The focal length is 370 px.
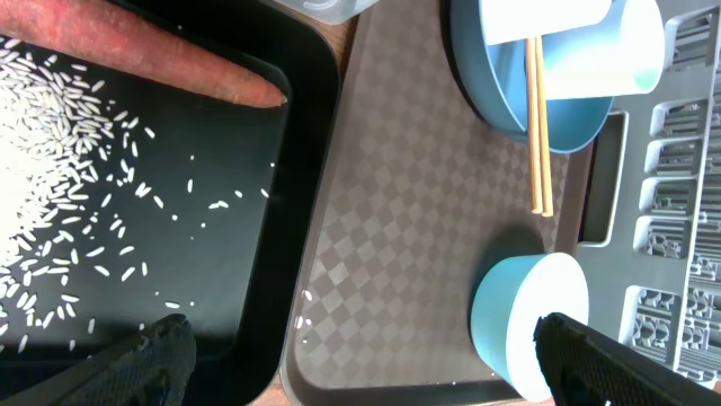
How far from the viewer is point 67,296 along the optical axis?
0.157 metres

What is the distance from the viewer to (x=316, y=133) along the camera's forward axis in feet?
0.629

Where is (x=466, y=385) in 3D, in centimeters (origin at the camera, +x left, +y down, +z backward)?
(-8.7, 15.3, -30.8)

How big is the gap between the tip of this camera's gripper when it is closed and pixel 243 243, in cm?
12.2

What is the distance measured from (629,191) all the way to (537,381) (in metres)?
0.227

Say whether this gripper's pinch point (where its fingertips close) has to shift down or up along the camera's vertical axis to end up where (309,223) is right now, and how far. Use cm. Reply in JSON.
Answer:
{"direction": "up", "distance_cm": 2.4}

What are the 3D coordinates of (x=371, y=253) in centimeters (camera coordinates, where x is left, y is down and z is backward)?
(-0.5, 3.3, -24.7)

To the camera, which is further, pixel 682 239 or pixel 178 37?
pixel 682 239

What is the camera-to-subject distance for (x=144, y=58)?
0.502ft

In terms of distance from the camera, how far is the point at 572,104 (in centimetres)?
33.6

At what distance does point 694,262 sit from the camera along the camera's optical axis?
1.062ft

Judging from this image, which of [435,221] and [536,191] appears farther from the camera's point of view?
[435,221]

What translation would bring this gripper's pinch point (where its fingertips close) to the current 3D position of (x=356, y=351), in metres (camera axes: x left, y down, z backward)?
(0.004, 0.065, -0.149)

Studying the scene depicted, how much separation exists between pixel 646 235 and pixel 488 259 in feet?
0.568

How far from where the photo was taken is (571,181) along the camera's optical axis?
0.388 metres

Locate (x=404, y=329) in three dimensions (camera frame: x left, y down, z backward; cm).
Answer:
(-3.0, 9.2, -26.7)

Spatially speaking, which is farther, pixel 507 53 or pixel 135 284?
pixel 507 53

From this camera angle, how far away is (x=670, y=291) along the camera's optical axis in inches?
13.01

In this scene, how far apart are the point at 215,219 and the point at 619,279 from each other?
38.0 centimetres

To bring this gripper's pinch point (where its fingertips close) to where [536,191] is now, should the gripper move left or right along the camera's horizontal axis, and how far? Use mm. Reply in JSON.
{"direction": "right", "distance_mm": 114}

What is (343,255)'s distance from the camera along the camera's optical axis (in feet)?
0.771

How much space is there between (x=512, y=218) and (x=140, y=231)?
290 mm

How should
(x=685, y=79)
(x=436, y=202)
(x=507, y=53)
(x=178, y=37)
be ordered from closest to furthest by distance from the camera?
(x=178, y=37)
(x=436, y=202)
(x=507, y=53)
(x=685, y=79)

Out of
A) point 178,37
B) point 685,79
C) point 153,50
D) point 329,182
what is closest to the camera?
point 153,50

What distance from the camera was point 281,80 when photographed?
0.674ft

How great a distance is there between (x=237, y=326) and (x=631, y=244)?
1.226 feet

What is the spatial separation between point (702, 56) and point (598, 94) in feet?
0.519
